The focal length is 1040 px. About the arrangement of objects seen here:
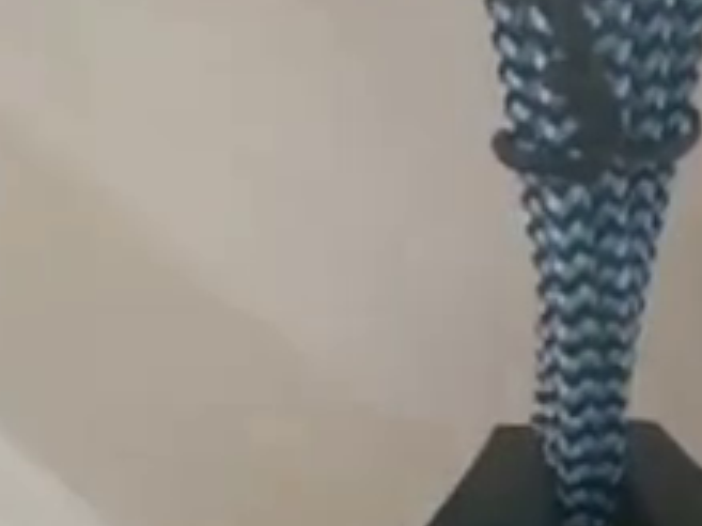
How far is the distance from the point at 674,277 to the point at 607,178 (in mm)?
67

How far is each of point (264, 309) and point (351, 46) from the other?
0.139 ft

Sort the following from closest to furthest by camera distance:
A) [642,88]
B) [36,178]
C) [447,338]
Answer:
[642,88] → [447,338] → [36,178]

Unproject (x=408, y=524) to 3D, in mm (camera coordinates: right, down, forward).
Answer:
(9, 41, 159)

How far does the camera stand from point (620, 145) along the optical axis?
0.271 feet

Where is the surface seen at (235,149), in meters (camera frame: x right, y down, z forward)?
(-0.017, -0.017, 0.164)

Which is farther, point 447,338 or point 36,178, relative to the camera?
point 36,178

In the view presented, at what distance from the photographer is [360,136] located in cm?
15.8

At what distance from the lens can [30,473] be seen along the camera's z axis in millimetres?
180

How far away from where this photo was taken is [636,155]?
83 mm

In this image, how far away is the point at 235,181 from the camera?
0.539 feet

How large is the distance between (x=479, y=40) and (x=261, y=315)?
0.176 ft

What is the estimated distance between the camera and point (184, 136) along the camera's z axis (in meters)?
0.17

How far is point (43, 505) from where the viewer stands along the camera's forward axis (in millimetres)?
180

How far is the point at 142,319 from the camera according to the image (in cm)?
17.1

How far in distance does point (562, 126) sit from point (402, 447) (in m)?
0.09

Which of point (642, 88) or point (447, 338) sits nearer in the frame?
point (642, 88)

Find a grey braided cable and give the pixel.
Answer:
(591, 168)
